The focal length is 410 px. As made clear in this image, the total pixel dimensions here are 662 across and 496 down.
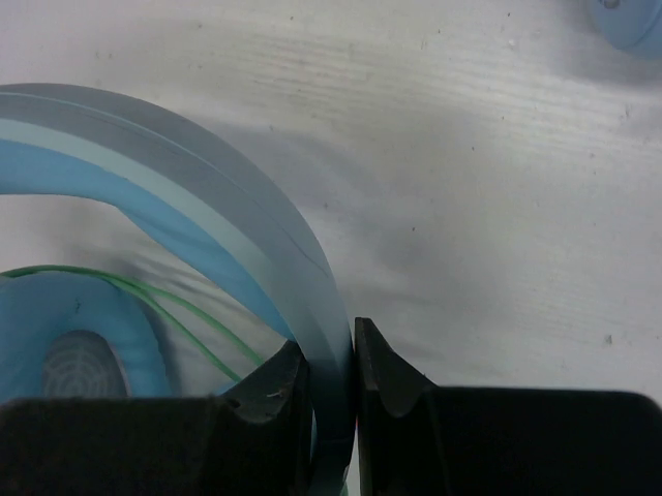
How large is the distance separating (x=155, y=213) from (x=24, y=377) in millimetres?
111

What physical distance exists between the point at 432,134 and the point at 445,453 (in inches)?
6.15

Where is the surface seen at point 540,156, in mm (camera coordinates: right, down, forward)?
(82, -38, 162)

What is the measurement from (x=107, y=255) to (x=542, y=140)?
23.1cm

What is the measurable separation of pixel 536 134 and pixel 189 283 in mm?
184

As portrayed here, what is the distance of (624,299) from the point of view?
0.169 metres

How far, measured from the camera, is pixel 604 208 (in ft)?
0.530

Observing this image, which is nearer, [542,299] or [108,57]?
[542,299]

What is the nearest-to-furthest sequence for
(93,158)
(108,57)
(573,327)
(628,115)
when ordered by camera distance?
(93,158) → (628,115) → (573,327) → (108,57)

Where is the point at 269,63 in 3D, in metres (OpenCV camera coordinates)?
(-0.030, -0.083, 0.179)

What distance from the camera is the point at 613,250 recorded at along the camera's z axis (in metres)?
0.165

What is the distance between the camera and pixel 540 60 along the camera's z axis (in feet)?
0.502

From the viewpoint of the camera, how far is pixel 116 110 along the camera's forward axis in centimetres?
9.4

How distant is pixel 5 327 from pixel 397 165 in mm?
169

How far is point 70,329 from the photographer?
0.564ft

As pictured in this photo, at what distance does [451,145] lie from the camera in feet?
0.557

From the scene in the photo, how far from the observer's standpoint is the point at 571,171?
0.528ft

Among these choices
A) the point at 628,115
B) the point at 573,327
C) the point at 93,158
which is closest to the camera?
the point at 93,158

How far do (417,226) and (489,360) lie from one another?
0.073 metres

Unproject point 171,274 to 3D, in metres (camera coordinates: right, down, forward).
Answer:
(-0.092, 0.013, 0.225)

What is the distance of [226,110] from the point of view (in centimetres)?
19.1

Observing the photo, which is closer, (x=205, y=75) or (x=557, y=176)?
(x=557, y=176)

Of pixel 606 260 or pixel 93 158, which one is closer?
pixel 93 158
